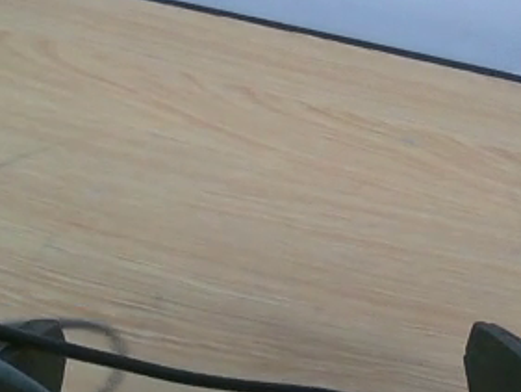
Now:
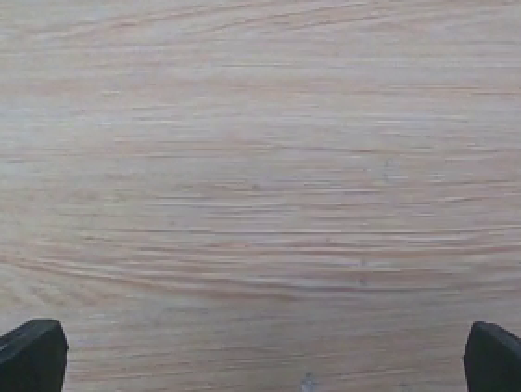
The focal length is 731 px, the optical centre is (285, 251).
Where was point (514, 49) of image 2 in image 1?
out of view
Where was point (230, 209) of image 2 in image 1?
out of view
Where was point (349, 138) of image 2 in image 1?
out of view
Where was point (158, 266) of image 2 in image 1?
out of view
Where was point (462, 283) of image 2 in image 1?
out of view
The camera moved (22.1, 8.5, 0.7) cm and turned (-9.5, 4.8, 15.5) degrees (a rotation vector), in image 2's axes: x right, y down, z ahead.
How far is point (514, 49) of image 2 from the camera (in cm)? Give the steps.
In image 1: out of view, so can't triangulate
Depth by eye ≈ 28.4 cm
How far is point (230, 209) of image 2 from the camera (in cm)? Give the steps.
In image 1: out of view, so can't triangulate
Depth by eye ≈ 24.5 cm
